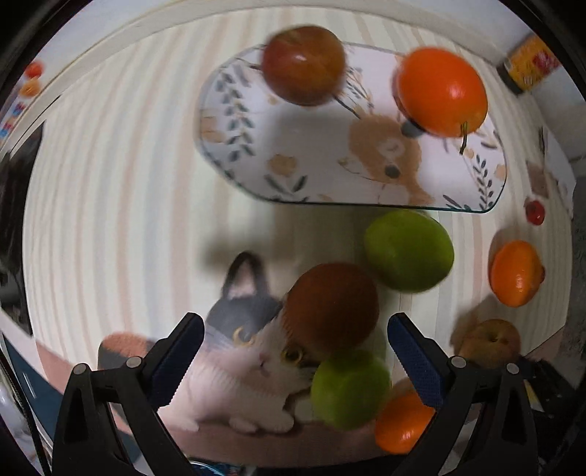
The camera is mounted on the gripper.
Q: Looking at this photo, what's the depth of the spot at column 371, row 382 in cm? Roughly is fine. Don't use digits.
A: eleven centimetres
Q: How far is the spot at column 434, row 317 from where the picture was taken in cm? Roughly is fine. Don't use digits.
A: sixteen centimetres
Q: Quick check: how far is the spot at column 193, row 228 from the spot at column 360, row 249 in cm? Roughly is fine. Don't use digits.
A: twelve centimetres
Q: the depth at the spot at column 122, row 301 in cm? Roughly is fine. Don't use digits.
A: sixteen centimetres
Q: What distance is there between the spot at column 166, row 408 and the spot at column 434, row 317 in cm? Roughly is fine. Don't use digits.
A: twenty-six centimetres
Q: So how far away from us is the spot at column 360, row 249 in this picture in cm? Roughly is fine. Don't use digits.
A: sixteen centimetres
